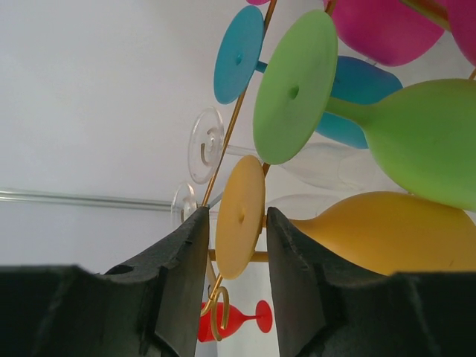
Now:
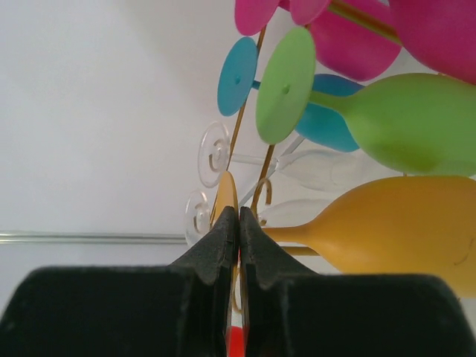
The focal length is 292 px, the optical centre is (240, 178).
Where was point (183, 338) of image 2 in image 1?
on the gripper
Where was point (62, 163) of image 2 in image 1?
[54, 125]
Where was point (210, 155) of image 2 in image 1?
[203, 145]
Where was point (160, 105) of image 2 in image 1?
[158, 70]
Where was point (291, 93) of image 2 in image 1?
[299, 99]
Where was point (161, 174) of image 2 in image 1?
[160, 142]
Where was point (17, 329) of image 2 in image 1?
on the gripper
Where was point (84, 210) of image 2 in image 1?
[80, 173]
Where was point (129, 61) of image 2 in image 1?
[123, 18]
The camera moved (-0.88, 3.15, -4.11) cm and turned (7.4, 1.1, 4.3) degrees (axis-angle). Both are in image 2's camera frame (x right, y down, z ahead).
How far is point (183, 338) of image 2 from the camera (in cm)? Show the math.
Match in image 1: it moves with the camera, so can't triangulate
Depth ≈ 3.0 cm
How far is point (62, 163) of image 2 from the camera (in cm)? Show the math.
Match in image 1: (54, 125)
Lens distortion: small
With the camera's turn undone = (54, 125) rotated by (-7.4, -1.1, -4.3) degrees = (46, 177)
Shift in x = 46 - 62 = -16 px
Pixels from centre = 46 - 240 = -194 px
Depth = (focal length × move right - pixels from centre × move ahead) / shift = (292 × (-0.88) - (-194) × (-4.11)) / (-16) = (-256.96 - 797.34) / (-16) = -1054.3 / (-16) = 65.9 cm
